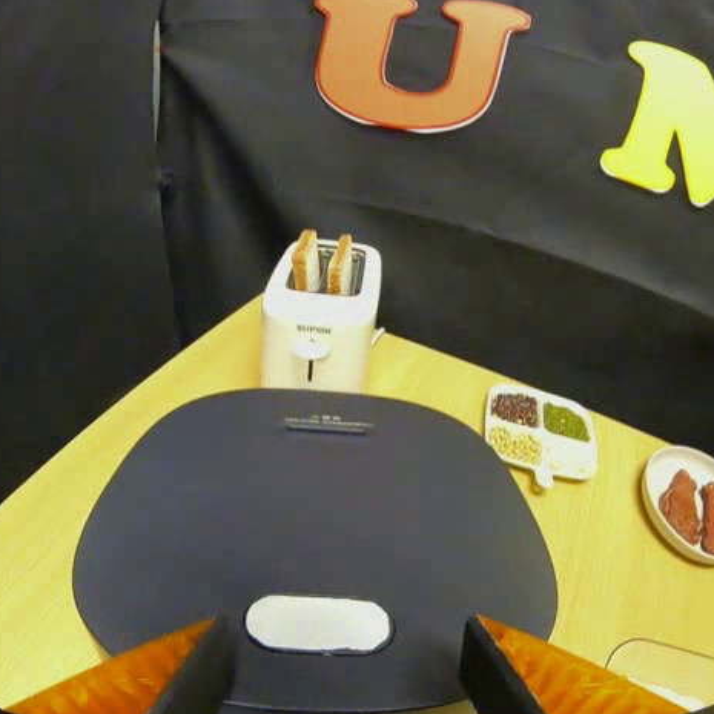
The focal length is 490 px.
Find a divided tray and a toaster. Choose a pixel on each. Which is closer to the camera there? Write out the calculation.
Divided tray: at (541, 430), depth ≈ 58.1 cm
Toaster: at (320, 309), depth ≈ 44.3 cm
Depths: 44.3 < 58.1
Answer: toaster
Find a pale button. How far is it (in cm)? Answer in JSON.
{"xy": [318, 624], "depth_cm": 16.8}
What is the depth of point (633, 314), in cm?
64.9
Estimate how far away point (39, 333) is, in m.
0.69
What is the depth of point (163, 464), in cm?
22.9
